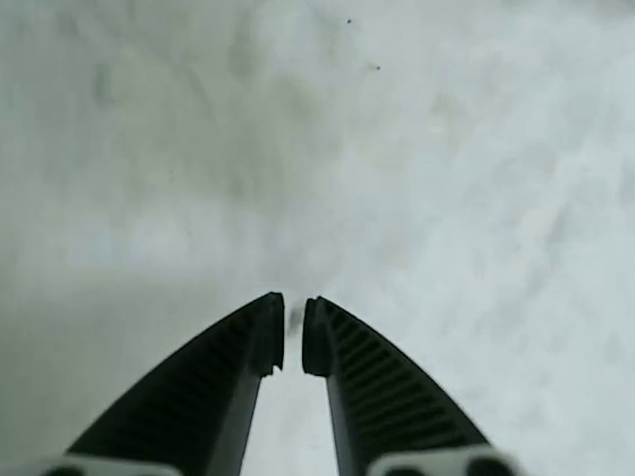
the spot at (632, 299) camera depth (metres):
0.167
the spot at (167, 59) camera distance (metres):
0.151
depth to the spot at (616, 249) (metres):
0.164
the spot at (123, 132) distance to camera (metres):
0.155
the spot at (60, 391) observed depth (metres):
0.170
the spot at (123, 132) to the spot at (616, 249) dist (metres):
0.156
